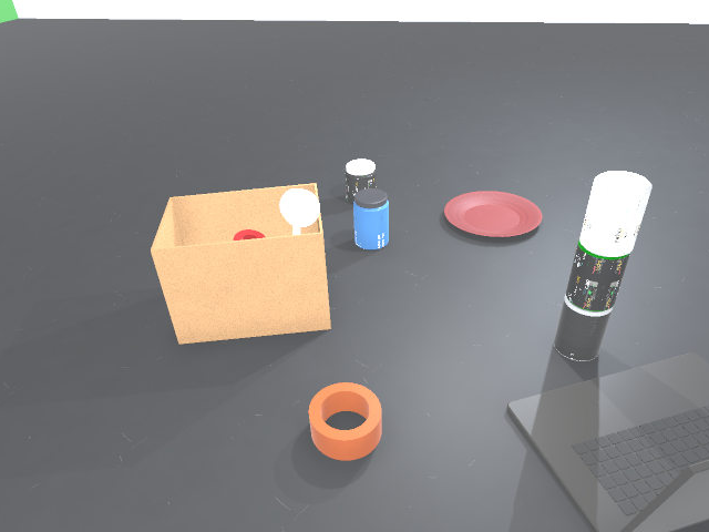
Between the can seen at [595, 279] and the jar seen at [359, 177], which is further from where the shot was taken? -> the jar
Between the surface at [289, 317] and the laptop seen at [651, 441], which is further from where the shot was taken? -> the surface at [289, 317]
Between the surface at [151, 435] and the surface at [573, 87], which is further from where the shot was taken? -> the surface at [573, 87]
Between the surface at [248, 154] and the surface at [695, 451], which is further from where the shot was taken? -> the surface at [248, 154]
Between the surface at [651, 486] and the surface at [198, 343], which is further from where the shot was taken? -> the surface at [198, 343]
How far apart, point to point, are the can seen at [595, 279] and the surface at [695, 451]? -> Approximately 0.272m.
How far do you reckon the jar seen at [359, 177] is from the laptop seen at [651, 441]? -> Around 0.876m, point to point.
